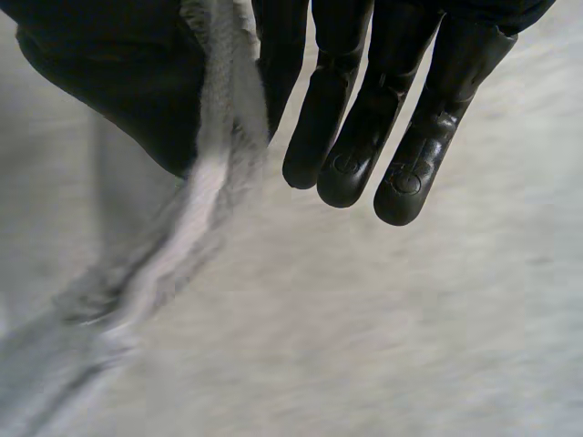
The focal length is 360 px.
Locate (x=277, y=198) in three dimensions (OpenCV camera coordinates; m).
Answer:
(-0.018, -0.027, 0.583)

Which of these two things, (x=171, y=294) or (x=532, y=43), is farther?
(x=532, y=43)

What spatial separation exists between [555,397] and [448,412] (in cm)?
20.2

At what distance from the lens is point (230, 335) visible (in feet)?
1.802

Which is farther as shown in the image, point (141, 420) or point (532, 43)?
point (532, 43)

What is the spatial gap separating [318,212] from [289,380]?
10.50 inches

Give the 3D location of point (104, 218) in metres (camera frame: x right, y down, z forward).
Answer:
(-0.280, 0.004, 0.543)

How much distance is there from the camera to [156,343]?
20.99 inches

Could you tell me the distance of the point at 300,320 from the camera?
567 millimetres

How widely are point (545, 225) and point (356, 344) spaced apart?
415 mm

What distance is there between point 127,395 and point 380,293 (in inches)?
16.32

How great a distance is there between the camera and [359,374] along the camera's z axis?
1.872 feet

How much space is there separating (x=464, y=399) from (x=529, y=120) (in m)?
0.517

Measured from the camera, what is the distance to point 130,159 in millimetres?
559

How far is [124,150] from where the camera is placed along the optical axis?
0.559 metres

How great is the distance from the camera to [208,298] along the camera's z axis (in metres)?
0.551

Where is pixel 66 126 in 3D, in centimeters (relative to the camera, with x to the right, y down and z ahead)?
(-34.3, -13.9, 55.1)

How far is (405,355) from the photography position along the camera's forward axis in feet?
1.924

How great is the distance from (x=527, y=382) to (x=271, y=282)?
0.478m

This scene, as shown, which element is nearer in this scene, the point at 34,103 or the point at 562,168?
the point at 34,103

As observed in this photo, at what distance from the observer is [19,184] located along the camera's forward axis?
532mm
